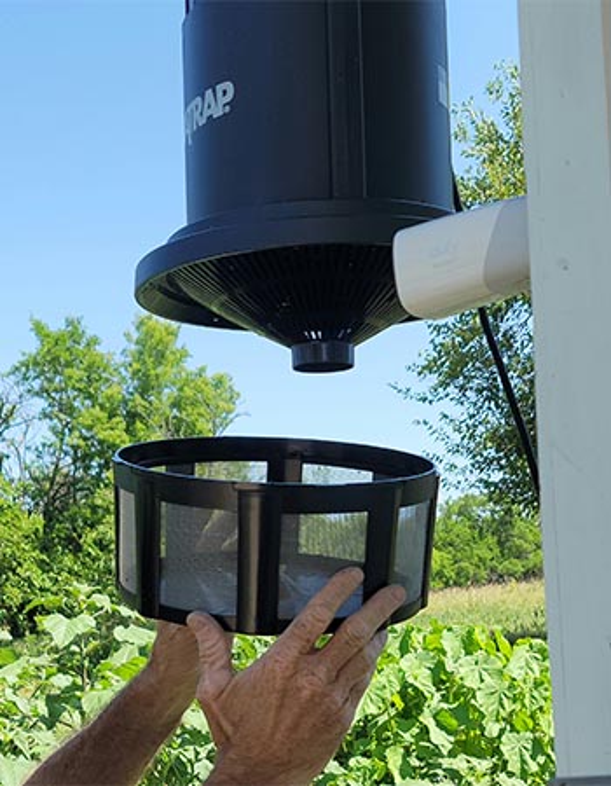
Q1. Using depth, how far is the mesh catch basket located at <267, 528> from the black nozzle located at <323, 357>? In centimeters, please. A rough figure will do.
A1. My estimate is 14 centimeters.

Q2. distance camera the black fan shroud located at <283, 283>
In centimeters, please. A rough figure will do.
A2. Maybe 113 centimeters.

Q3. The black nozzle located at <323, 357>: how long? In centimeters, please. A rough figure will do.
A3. I'd say 4 centimeters.

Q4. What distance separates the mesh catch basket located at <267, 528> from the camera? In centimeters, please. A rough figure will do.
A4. It's 109 centimeters away.

